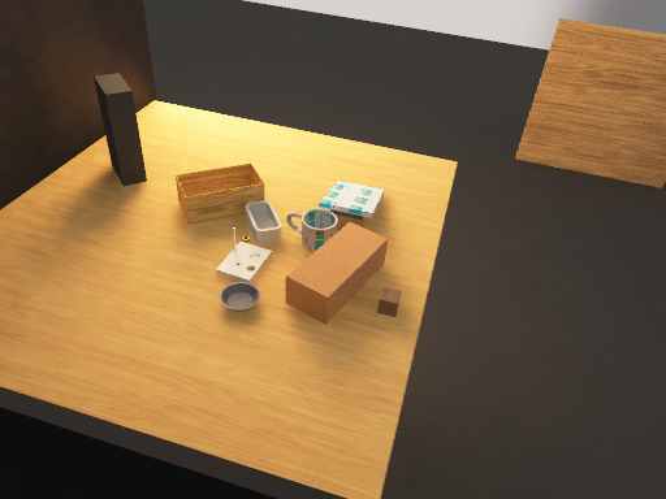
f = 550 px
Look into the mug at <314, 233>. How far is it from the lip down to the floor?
5.8cm
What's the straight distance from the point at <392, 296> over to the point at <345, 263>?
10.4cm
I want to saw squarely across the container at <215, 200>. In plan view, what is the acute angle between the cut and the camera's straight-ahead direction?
25°
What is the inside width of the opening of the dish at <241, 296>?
6.5cm
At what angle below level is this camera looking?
39°
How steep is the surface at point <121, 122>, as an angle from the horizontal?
90°
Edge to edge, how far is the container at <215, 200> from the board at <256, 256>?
10.1cm
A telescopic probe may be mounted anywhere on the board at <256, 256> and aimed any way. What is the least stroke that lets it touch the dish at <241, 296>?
1.5cm
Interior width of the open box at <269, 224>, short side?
4.4cm
